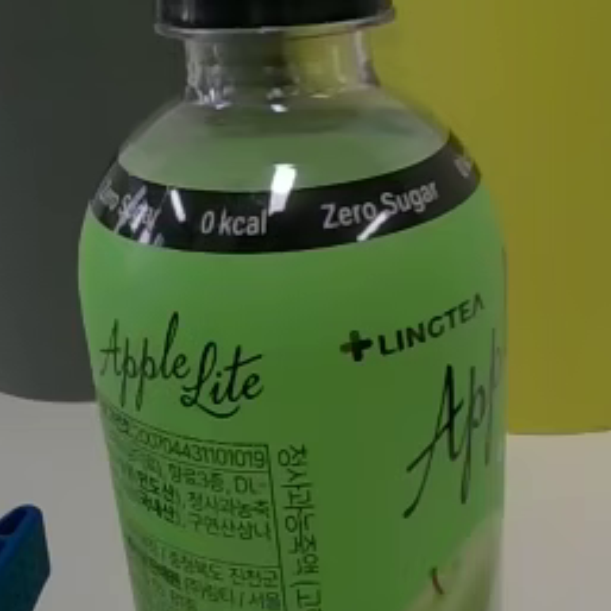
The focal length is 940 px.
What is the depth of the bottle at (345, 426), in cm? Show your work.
True size ≈ 5.7 cm
Endpoints: (103, 426), (505, 426)
Size in the image = 505 - 103 = 402 px
Depth = focal length × true size / size in the image = 940 × 5.7 / 402 = 13.3 cm
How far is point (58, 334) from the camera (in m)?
0.381
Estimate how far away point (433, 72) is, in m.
0.308
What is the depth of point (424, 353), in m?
0.117
